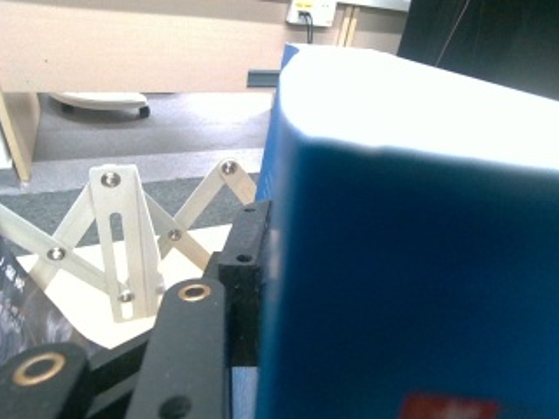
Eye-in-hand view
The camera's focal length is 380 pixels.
1. depth of point (556,61)
Measure in metres.
1.1 metres
2. Depth reading at point (514,56)? Measure in metres.
1.2 metres
3. Depth reading at point (180,171)? Measure in metres.
1.6 metres
4. Camera distance of point (200,145)? Measure in metres.
1.8 metres
5. What's the range from the camera to point (79,184)? Measure in metres.
1.4 metres
6. Calculate the distance from point (200,145) to point (152,220). Measure in metres.
1.6 metres
7. What distance is there between point (514,56) and point (79,184)? Measure in metres.
1.6 metres
